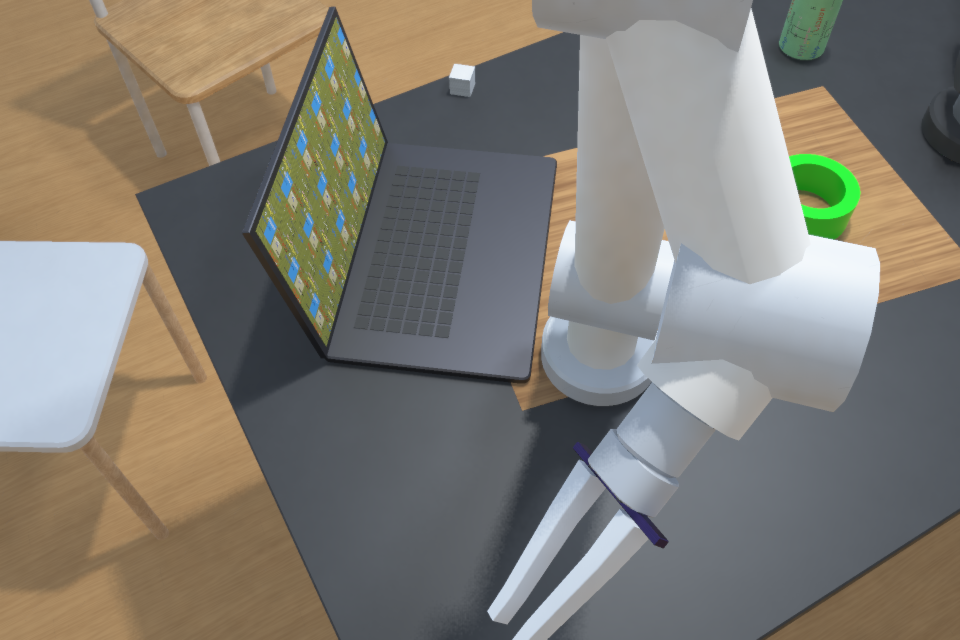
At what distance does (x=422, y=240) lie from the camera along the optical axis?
1.091 metres

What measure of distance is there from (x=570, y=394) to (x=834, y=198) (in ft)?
1.476

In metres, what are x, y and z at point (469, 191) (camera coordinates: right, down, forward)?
(-0.014, -0.166, 1.136)

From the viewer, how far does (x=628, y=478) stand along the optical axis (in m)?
0.533

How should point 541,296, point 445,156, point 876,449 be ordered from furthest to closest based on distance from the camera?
point 445,156
point 541,296
point 876,449

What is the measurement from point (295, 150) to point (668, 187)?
0.536 m

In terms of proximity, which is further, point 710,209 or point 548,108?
point 548,108

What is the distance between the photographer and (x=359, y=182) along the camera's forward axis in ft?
3.582

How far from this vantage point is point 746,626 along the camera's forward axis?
32.61 inches

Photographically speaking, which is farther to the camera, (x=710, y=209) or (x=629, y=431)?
(x=629, y=431)

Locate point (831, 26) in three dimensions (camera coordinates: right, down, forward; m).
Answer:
(0.501, -0.418, 1.252)

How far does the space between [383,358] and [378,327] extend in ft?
0.140

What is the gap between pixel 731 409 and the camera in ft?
1.669

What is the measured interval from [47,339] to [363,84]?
0.842 meters

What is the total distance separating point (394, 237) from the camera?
3.587ft

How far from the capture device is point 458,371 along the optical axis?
982 mm

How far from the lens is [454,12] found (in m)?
2.836
